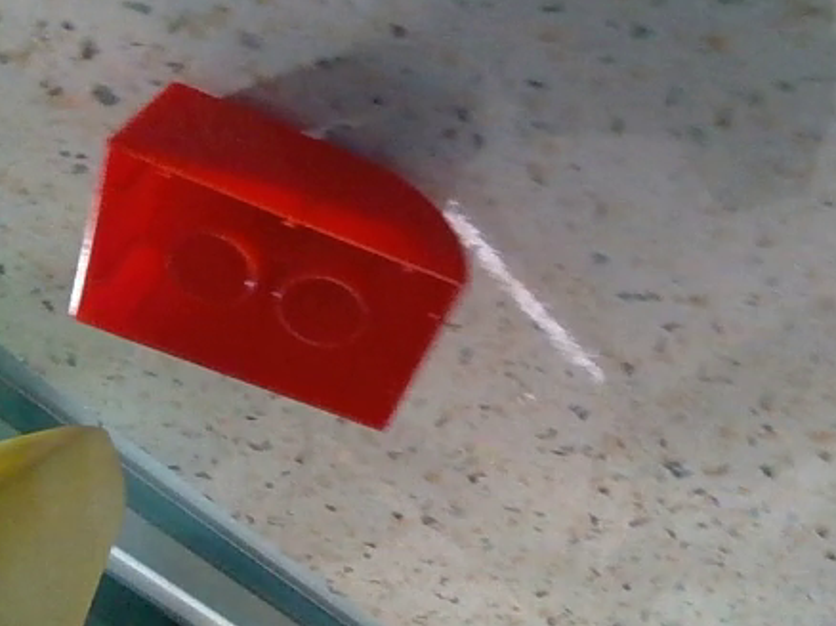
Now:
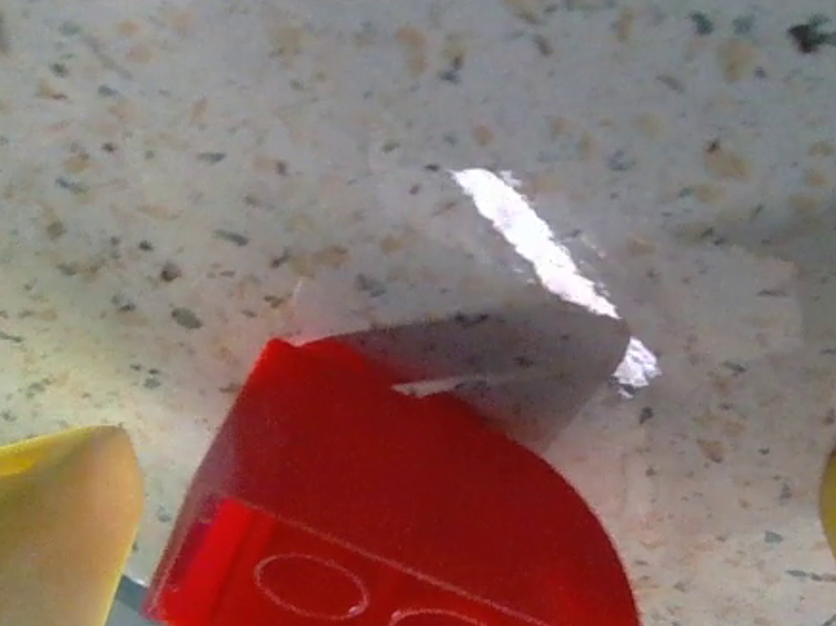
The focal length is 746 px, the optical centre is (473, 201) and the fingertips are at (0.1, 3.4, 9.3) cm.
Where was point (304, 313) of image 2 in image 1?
[201, 75]
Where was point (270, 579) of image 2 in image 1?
[178, 266]
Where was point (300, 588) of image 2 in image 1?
[203, 273]
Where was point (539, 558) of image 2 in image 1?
[385, 215]
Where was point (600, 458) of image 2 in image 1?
[450, 192]
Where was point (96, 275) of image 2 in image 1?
[28, 61]
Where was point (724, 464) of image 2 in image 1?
[548, 187]
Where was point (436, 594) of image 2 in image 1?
[307, 253]
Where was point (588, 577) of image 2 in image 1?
[427, 232]
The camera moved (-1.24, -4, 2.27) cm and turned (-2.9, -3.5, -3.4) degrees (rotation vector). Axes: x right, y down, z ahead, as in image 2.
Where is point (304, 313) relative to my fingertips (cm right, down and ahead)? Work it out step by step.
Match in image 1: (201, 75)
Lens distortion: small
Corrected for the turn = (201, 75) rotated by (2.9, 3.5, 3.4) degrees = (258, 24)
Shift in y = 24 − 313 = -289 px
Pixels from centre = 24 − 201 = -177 px
Depth = (focal length × move down − pixels from centre × move ahead) / shift = (746 × (-4) − (-177) × 2.27) / (-289) = (-2984 − (-401.79)) / (-289) = -2582.21 / (-289) = 8.9 cm
Right of the camera = (x − centre x) × depth / focal length = (304 − 473) × 8.9 / 746 = -2.0 cm
Down from the camera = (y − centre y) × depth / focal length = (313 − 201) × 8.9 / 746 = 1.3 cm
Offset = (right, down, depth) − fingertips = (-2.0, 1.3, 8.9) − (0.1, 3.4, 9.3) = (-2.1, -2.1, -0.4) cm
Would closing now pinch that exact spot? no
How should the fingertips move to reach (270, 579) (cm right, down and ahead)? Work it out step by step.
Match in image 1: (178, 266)
Lens distortion: small
Corrected for the turn = (178, 266) rotated by (2.9, 3.5, 3.4) degrees = (228, 211)
Shift in y = 211 − 579 = -368 px
Pixels from centre = 211 − 201 = 10 px
Depth = (focal length × move down − pixels from centre × move ahead) / shift = (746 × (-4) − 10 × 2.27) / (-368) = (-2984 − 22.7) / (-368) = -3006.7 / (-368) = 8.2 cm
Right of the camera = (x − centre x) × depth / focal length = (270 − 473) × 8.2 / 746 = -2.2 cm
Down from the camera = (y − centre y) × depth / focal length = (579 − 201) × 8.2 / 746 = 4.2 cm
Offset = (right, down, depth) − fingertips = (-2.2, 4.2, 8.2) − (0.1, 3.4, 9.3) = (-2.3, 0.8, -1.1) cm
Would closing now pinch that exact spot? maybe
